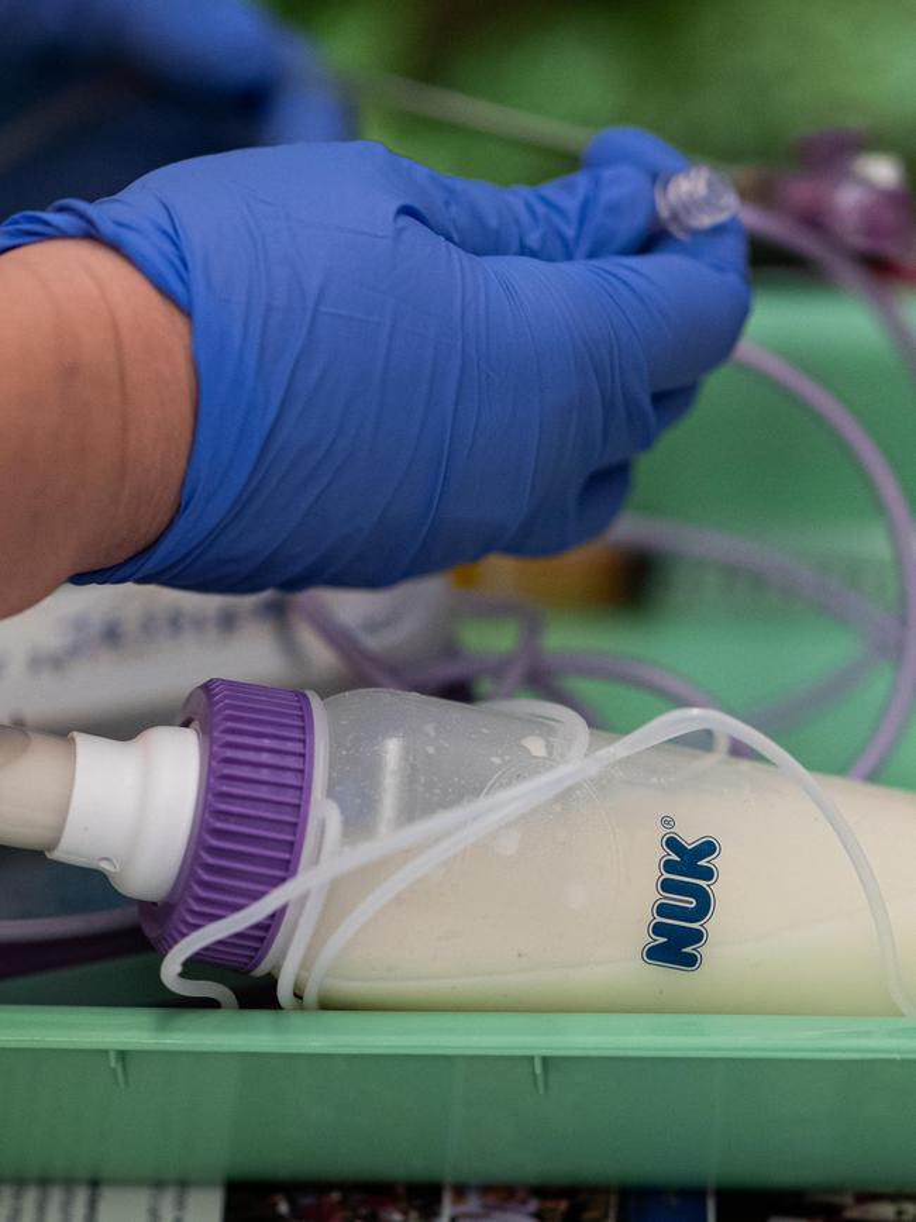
<question>how long is the purple screw cap at (x=241, y=815)
(A) 5 centimeters (B) 2 centimeters</question>
<answer>(A) 5 centimeters</answer>
<question>The white plastic connector at (x=133, y=808) — how wide is it in reality?
(A) 1 centimeter (B) 3 centimeters</question>
<answer>(B) 3 centimeters</answer>
<question>Depth reading at the purple screw cap at (x=241, y=815)?
(A) 36 centimeters (B) 137 centimeters (C) 70 centimeters</question>
<answer>(A) 36 centimeters</answer>
<question>please estimate depth for the white plastic connector at (x=133, y=808)
(A) 72 centimeters (B) 36 centimeters</question>
<answer>(B) 36 centimeters</answer>
